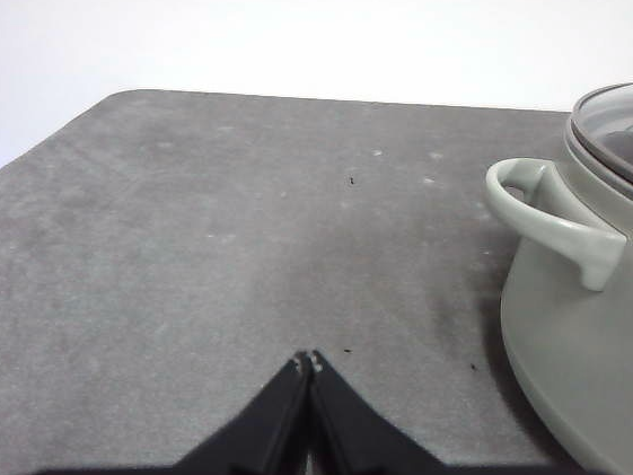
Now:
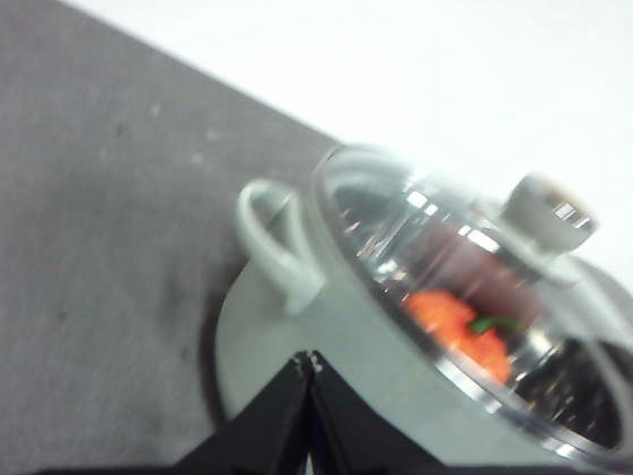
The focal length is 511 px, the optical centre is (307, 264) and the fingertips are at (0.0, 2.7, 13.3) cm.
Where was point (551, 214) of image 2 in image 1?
out of view
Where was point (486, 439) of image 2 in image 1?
out of view
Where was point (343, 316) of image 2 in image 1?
out of view
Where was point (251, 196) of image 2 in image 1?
[499, 175]
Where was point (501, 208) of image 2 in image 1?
out of view
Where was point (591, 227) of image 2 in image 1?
out of view
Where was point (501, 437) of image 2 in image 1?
out of view
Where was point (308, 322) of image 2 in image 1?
[618, 290]
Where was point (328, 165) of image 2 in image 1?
[582, 115]
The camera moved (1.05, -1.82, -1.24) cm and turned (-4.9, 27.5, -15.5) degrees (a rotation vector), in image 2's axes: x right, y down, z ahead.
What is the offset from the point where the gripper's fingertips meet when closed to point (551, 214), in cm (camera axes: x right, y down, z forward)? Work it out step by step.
Same point in image 1: out of view, so can't triangulate
Depth ≈ 25.8 cm
Right of the camera = (x - centre x) * depth / focal length = (551 - 307) * 25.8 / 511 = 12.3 cm
Down from the camera = (y - centre y) * depth / focal length = (214 - 264) * 25.8 / 511 = -2.5 cm
From the fingertips = (right, down, depth) - fingertips = (12.3, -2.5, 25.8) - (0.0, 2.7, 13.3) = (12.3, -5.2, 12.5) cm
Would the fingertips close on that exact spot? no
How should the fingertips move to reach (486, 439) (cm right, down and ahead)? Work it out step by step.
Same point in image 1: out of view, so can't triangulate
Depth ≈ 20.8 cm
Right of the camera = (x - centre x) * depth / focal length = (486 - 307) * 20.8 / 511 = 7.3 cm
Down from the camera = (y - centre y) * depth / focal length = (439 - 264) * 20.8 / 511 = 7.1 cm
From the fingertips = (right, down, depth) - fingertips = (7.3, 7.1, 20.8) - (0.0, 2.7, 13.3) = (7.3, 4.4, 7.5) cm
Would the fingertips close on that exact spot? no
